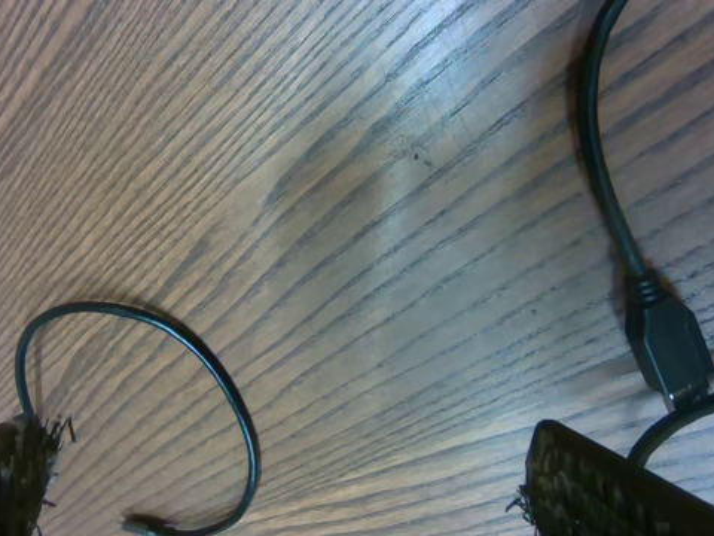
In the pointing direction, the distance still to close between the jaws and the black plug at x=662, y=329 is 4.2 centimetres.
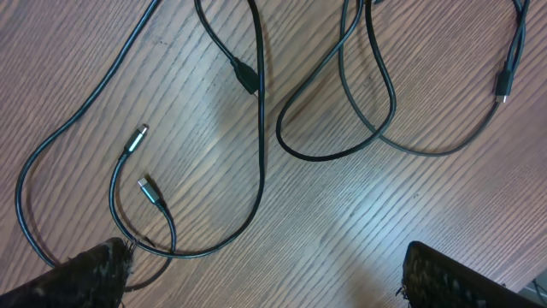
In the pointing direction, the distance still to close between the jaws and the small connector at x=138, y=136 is 18.2 centimetres.
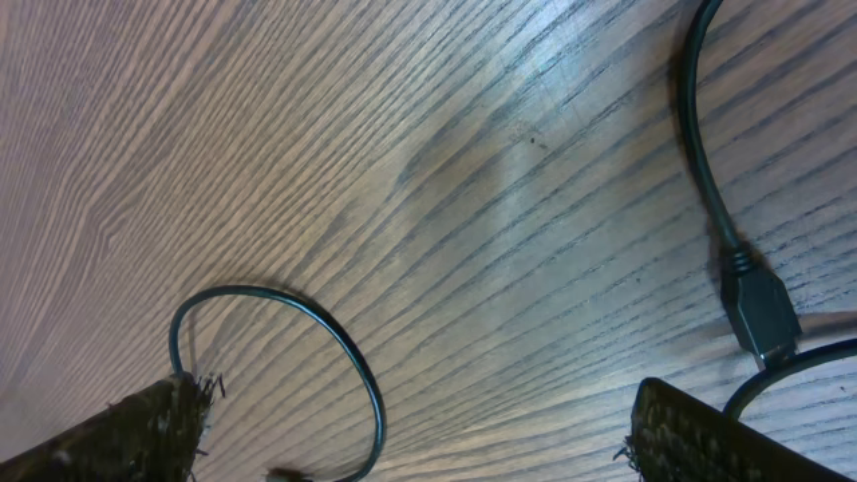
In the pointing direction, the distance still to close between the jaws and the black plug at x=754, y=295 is 4.2 centimetres.
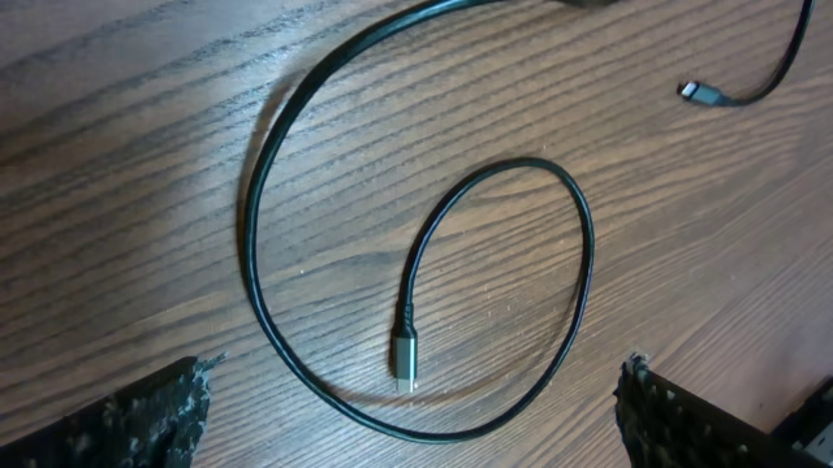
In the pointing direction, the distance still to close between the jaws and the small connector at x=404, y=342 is 8.6 centimetres.
